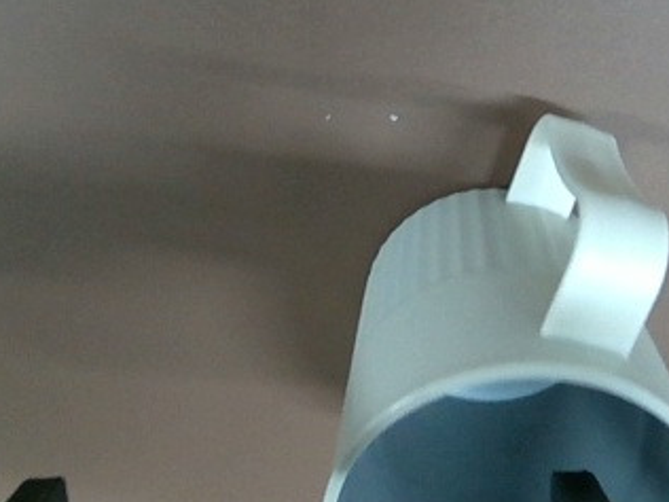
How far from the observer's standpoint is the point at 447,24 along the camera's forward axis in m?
0.216

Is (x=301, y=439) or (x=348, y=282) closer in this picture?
(x=348, y=282)

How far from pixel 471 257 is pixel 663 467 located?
6.4cm

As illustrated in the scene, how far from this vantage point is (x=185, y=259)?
0.258m

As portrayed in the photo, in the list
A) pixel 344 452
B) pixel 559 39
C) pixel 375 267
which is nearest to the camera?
pixel 344 452

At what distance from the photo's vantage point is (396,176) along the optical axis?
0.238 meters

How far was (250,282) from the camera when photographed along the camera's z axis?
0.848 ft

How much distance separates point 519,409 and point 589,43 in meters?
0.111

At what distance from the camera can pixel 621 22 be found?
21.0 cm

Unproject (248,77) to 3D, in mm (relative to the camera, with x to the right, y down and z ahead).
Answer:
(-24, -49, 229)

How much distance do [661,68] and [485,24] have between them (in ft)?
0.162

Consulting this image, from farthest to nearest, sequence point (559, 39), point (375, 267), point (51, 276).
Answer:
1. point (51, 276)
2. point (375, 267)
3. point (559, 39)

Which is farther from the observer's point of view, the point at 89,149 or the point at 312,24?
the point at 89,149

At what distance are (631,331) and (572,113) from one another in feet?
0.278

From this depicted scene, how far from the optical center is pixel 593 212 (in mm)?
153

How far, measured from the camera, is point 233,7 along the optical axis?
22.0 cm

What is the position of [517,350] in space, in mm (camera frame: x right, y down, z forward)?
(35, 19, 158)

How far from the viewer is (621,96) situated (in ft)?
0.719

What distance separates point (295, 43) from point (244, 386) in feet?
0.381

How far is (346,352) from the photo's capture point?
10.50 inches

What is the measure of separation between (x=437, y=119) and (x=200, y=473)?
0.152 metres

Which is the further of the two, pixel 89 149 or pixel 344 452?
pixel 89 149

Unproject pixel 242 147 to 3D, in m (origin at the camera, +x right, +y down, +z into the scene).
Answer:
(-0.027, -0.031, 0.239)
